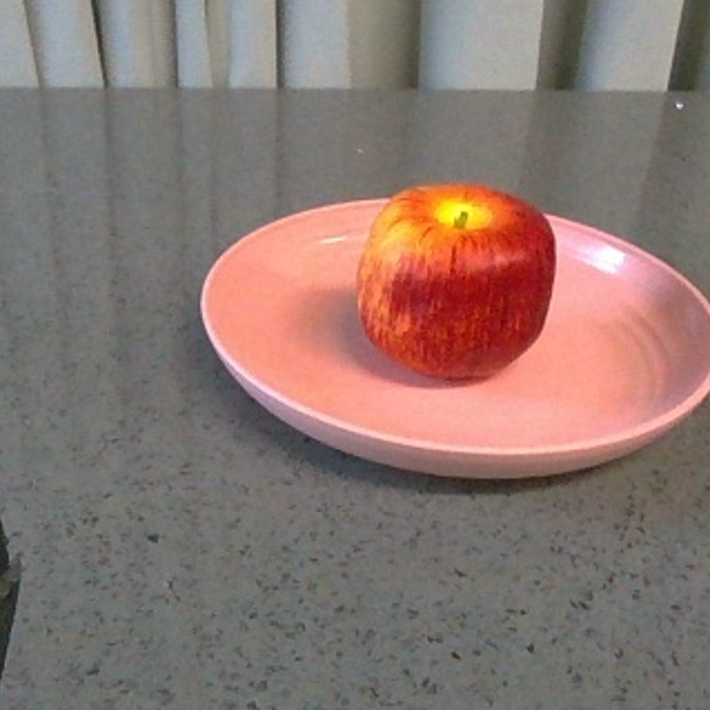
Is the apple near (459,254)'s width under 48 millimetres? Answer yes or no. No.
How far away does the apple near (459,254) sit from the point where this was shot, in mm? The apple near (459,254) sits 294 millimetres from the camera.
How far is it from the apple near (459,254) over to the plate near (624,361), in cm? The distance from the apple near (459,254) to the plate near (624,361) is 9.5 centimetres.
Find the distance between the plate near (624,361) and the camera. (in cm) From the lens, the plate near (624,361) is about 34.1 centimetres away.
